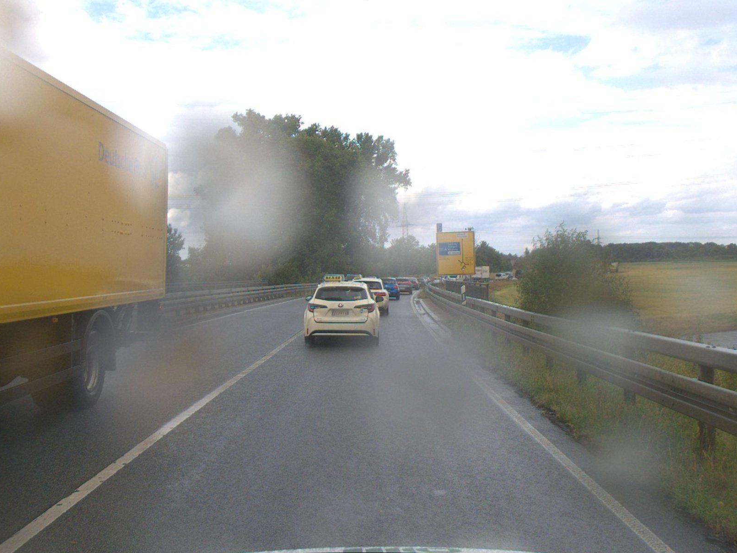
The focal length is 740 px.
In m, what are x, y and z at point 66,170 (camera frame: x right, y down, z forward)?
(-3.06, -1.02, 7.52)

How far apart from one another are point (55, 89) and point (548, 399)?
6.59 meters

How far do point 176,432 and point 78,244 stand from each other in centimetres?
221

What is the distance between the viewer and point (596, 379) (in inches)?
401

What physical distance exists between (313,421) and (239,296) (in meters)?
28.8

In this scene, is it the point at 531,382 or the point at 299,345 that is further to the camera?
the point at 299,345

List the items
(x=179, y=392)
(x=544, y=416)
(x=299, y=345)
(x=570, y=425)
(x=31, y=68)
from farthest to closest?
(x=299, y=345)
(x=179, y=392)
(x=544, y=416)
(x=570, y=425)
(x=31, y=68)

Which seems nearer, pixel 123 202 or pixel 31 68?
pixel 31 68

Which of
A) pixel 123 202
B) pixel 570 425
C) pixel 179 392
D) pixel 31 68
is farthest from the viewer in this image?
pixel 179 392

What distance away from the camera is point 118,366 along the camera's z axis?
9.69 m

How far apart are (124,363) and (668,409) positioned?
6.63 meters

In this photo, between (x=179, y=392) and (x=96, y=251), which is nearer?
(x=96, y=251)

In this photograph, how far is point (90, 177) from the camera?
8.10 metres

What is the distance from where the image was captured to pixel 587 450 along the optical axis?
23.0 feet

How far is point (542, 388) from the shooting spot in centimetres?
988

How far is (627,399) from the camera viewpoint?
27.0 feet

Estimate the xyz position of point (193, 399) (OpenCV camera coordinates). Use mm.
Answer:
(-2194, 1470, 9292)

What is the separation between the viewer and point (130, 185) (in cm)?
948

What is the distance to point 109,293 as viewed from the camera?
28.9 feet

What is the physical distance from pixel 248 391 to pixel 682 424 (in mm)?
5291

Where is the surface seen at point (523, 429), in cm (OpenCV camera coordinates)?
(161, 152, 779)

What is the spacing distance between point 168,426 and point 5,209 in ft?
8.64

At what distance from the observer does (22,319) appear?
657 centimetres
